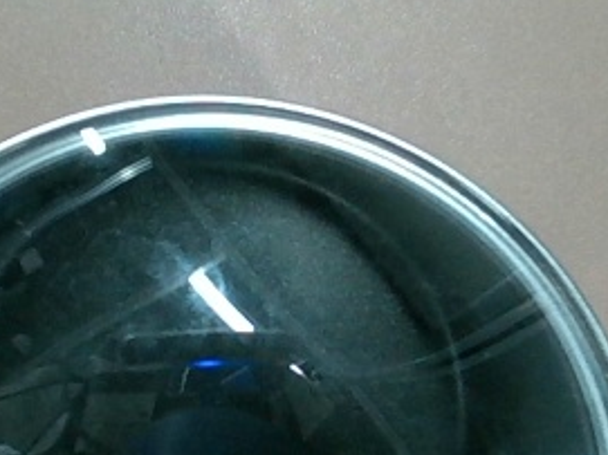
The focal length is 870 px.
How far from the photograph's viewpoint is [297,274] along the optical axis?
0.608 feet

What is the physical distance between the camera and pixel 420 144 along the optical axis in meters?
0.253

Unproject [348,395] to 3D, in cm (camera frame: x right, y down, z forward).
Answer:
(0.9, 3.6, 18.5)

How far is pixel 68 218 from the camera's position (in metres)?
0.175

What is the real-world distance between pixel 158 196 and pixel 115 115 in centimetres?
2.2

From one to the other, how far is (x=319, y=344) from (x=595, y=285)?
109 millimetres

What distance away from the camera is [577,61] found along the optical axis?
255 mm

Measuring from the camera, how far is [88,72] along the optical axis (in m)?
0.243

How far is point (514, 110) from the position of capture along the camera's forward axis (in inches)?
10.02

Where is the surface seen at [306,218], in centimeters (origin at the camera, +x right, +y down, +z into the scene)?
(0.0, -0.2, 18.4)

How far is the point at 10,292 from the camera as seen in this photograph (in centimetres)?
17.5

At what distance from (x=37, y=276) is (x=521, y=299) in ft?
0.318

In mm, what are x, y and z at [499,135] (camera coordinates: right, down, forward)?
(54, -26, 255)

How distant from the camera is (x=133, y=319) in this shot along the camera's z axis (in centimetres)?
18.2

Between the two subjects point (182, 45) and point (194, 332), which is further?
point (182, 45)

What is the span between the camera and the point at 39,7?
0.241 m

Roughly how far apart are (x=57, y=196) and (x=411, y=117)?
0.116 meters

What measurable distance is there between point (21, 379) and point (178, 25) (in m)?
0.115

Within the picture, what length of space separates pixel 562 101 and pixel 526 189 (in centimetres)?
2.6

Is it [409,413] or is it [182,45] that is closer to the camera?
[409,413]
